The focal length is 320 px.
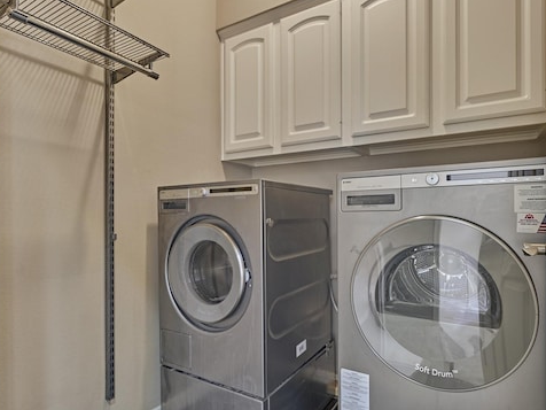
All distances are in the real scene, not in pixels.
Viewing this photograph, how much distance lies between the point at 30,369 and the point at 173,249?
2.14 feet

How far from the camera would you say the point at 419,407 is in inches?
42.1

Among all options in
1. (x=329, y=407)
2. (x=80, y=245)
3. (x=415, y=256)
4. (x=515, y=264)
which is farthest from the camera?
(x=329, y=407)

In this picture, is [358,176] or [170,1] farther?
[170,1]

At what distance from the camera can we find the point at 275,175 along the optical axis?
221 cm

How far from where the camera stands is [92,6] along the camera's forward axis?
4.82 ft

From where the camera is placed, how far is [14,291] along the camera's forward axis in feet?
4.00

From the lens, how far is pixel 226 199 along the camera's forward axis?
1.35m

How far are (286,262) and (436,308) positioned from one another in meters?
0.62

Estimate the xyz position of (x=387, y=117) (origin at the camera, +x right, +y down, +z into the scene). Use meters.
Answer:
(0.55, -0.42, 1.52)

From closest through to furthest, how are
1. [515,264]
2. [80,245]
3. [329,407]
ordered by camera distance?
1. [515,264]
2. [80,245]
3. [329,407]

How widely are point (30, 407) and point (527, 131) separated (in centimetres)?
226

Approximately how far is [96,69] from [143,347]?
50.7 inches

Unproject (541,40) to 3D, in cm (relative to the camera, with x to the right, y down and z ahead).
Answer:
(101, -62, 116)

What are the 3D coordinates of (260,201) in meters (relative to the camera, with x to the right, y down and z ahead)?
(-0.04, -0.01, 1.26)

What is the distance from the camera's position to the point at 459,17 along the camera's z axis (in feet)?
4.39

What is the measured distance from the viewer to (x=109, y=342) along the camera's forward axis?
1449 millimetres

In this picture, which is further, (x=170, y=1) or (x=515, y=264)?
(x=170, y=1)

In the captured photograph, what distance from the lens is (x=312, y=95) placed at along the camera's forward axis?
174 centimetres

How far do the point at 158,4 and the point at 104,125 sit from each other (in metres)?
0.73

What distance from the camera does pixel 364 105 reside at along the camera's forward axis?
1.59m

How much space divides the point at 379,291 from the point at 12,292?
132 centimetres

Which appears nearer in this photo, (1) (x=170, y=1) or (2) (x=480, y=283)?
(2) (x=480, y=283)
